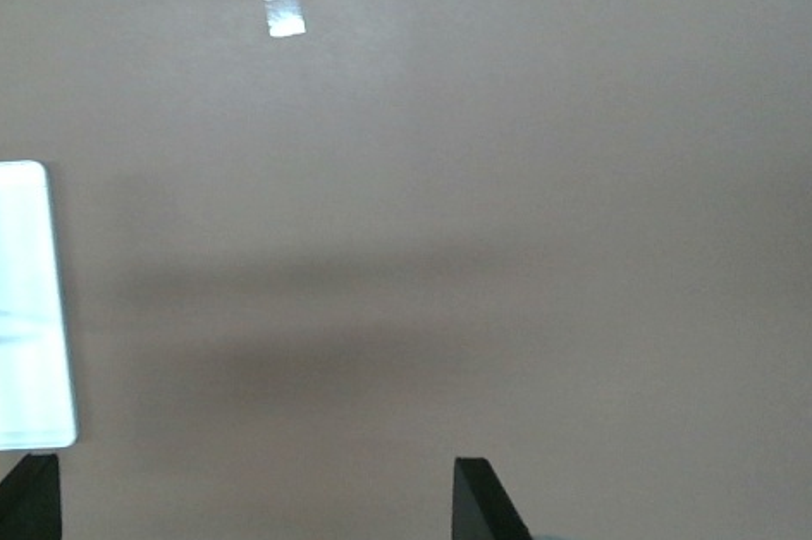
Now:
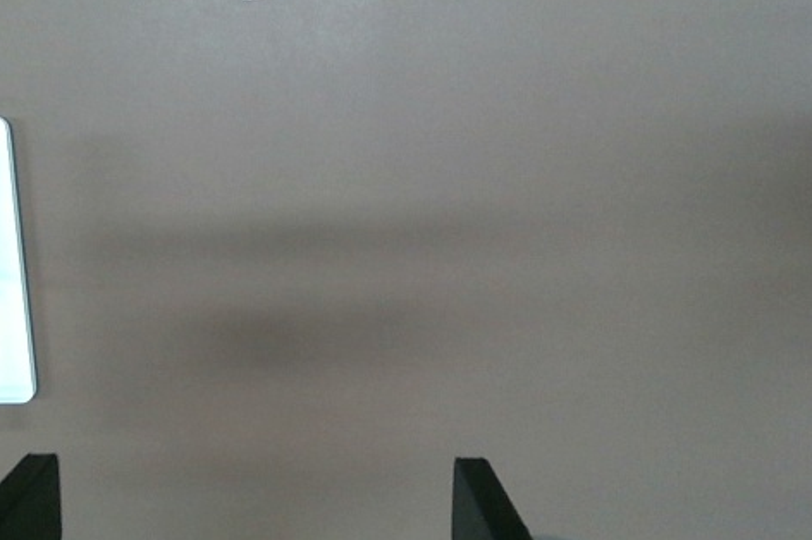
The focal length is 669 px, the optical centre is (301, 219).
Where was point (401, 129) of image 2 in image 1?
[434, 157]
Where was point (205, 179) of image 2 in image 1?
[241, 215]
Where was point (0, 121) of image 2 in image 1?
[38, 165]
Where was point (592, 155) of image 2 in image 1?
[626, 174]
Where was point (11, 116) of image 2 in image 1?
[48, 159]
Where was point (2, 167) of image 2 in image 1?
[40, 211]
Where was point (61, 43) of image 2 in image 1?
[95, 87]
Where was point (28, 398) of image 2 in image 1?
[70, 442]
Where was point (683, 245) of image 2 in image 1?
[723, 260]
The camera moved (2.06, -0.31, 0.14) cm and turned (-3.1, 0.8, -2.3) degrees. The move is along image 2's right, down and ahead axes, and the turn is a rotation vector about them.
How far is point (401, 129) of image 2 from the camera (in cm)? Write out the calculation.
Match in image 1: (434, 157)
Lens distortion: small
Corrected for the turn = (434, 157) rotated by (3.1, -0.8, 2.3) degrees = (428, 126)
Disparity in x = 428 - 401 = 27 px
Pixels from centre = 428 - 301 = 127 px
Depth = (focal length * move right - pixels from centre * move ahead) / disparity = (669 * 2.06 - 127 * 0.14) / 27 = (1378.14 - 17.78) / 27 = 1360.36 / 27 = 50.4 cm
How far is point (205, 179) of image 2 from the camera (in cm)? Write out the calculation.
Match in image 1: (241, 215)
Lens distortion: small
Corrected for the turn = (241, 215) rotated by (3.1, -0.8, 2.3) degrees = (232, 176)
Disparity in x = 232 - 205 = 27 px
Pixels from centre = 232 - 301 = -69 px
Depth = (focal length * move right - pixels from centre * move ahead) / disparity = (669 * 2.06 - (-69) * 0.14) / 27 = (1378.14 - (-9.66)) / 27 = 1387.8 / 27 = 51.4 cm
